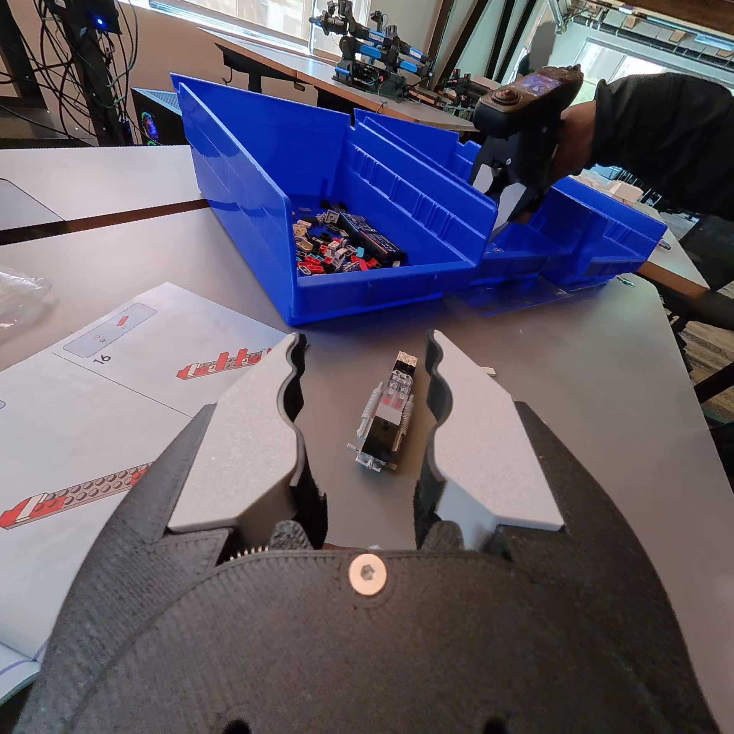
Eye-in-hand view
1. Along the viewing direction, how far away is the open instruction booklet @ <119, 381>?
0.183 meters.
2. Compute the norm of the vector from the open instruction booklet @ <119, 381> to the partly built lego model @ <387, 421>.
0.162 meters.
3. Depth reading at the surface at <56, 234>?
0.257 meters.
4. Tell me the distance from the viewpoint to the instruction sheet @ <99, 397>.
0.173 meters.
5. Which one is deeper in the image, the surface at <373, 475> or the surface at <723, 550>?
The surface at <723, 550>.
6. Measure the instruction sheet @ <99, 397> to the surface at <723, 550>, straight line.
0.421 meters.
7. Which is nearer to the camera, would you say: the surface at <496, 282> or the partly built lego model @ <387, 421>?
The partly built lego model @ <387, 421>.
